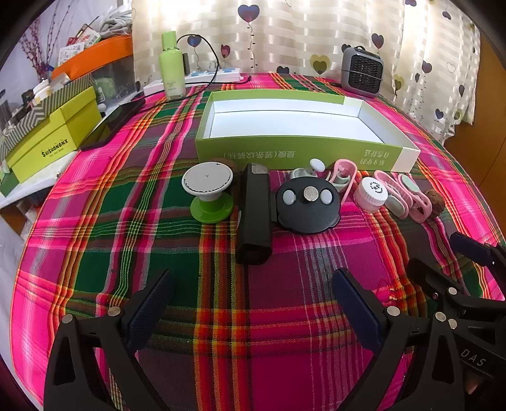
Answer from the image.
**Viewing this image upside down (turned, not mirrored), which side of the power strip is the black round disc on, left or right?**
left

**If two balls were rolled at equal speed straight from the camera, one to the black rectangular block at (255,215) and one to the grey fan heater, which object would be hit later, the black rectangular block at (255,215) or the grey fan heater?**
the grey fan heater

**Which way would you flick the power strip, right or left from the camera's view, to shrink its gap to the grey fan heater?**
right

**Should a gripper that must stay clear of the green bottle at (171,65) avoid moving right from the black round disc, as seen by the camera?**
no

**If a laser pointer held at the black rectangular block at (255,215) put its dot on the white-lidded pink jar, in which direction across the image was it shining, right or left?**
right

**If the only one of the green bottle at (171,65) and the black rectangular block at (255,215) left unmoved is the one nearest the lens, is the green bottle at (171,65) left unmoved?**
no

